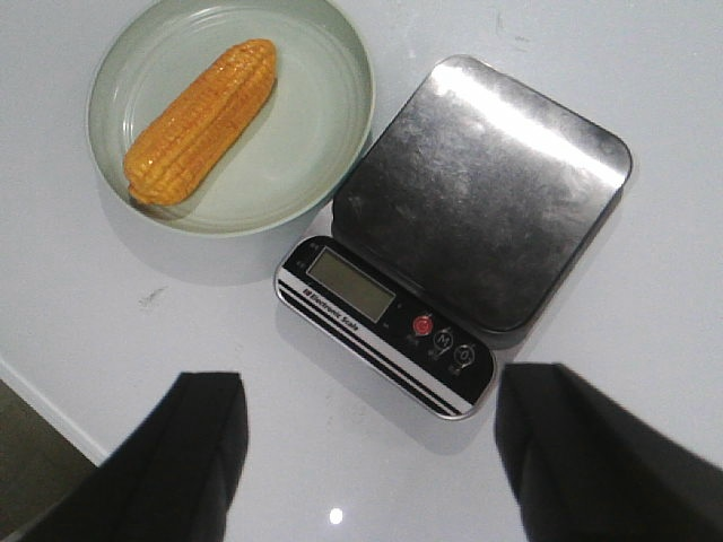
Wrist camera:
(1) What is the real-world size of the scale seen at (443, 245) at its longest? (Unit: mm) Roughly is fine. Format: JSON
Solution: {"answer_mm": 193}
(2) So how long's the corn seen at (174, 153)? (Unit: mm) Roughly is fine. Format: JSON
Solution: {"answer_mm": 131}
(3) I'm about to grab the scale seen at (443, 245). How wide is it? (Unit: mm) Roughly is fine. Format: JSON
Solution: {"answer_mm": 136}
